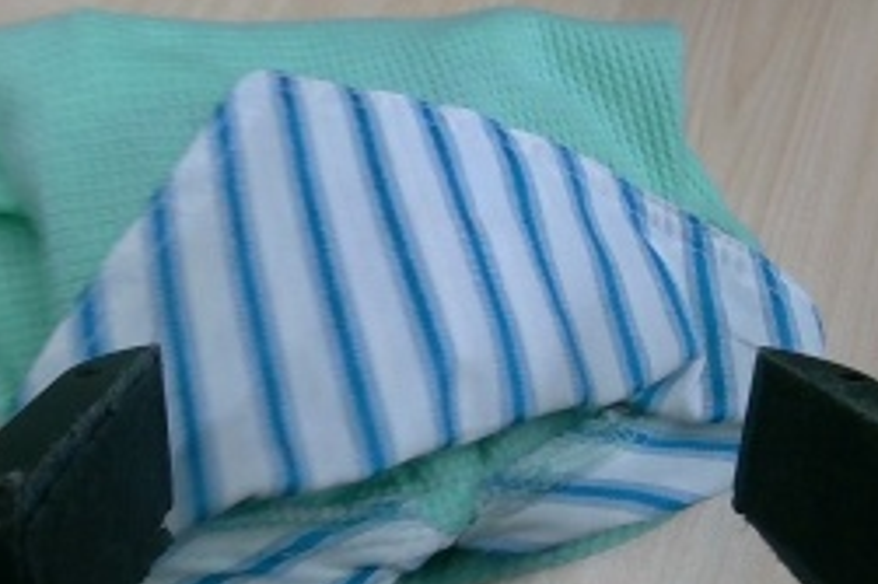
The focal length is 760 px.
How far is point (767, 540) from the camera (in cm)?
8.9
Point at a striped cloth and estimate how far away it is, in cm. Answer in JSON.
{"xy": [411, 288], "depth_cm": 13.3}
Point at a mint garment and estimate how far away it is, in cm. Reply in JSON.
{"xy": [75, 96], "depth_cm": 15.3}
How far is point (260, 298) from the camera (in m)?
0.130
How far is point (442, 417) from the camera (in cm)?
12.7
